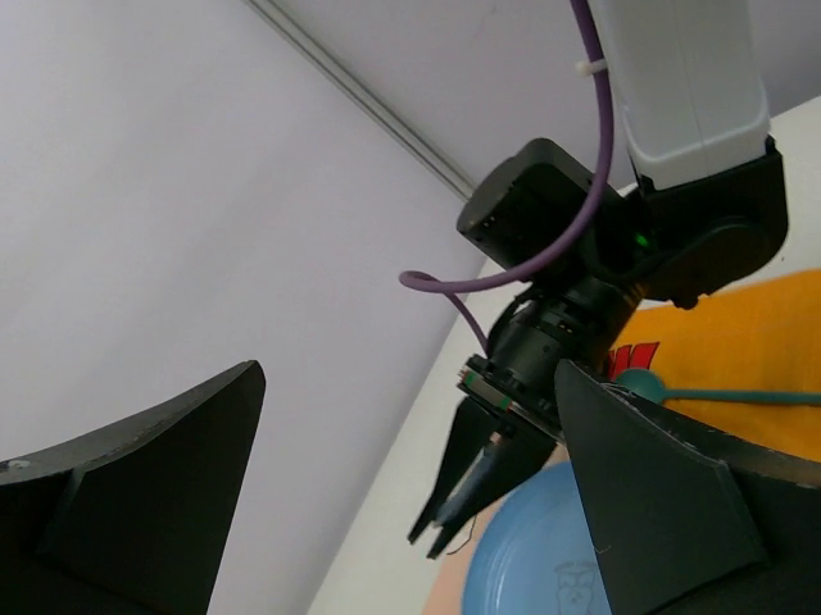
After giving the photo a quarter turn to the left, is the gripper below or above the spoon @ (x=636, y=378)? Below.
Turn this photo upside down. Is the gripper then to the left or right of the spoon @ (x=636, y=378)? Right.
